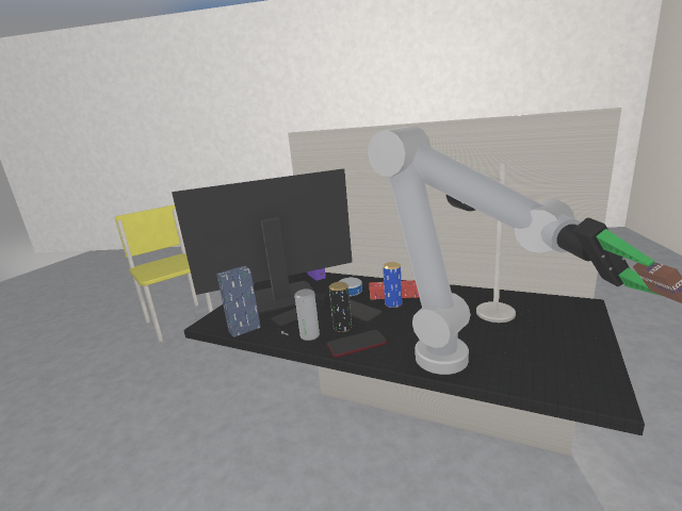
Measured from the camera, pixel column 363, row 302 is 124.6 centimetres away.
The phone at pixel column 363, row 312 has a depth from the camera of 116.9 centimetres.
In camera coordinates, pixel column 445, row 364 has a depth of 86.6 centimetres.
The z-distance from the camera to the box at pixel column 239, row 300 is 109.5 centimetres.
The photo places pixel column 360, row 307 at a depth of 120.3 centimetres.
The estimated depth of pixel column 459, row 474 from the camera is 156.1 centimetres.
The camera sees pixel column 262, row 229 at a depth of 122.8 centimetres.
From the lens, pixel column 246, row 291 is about 110.1 centimetres away.
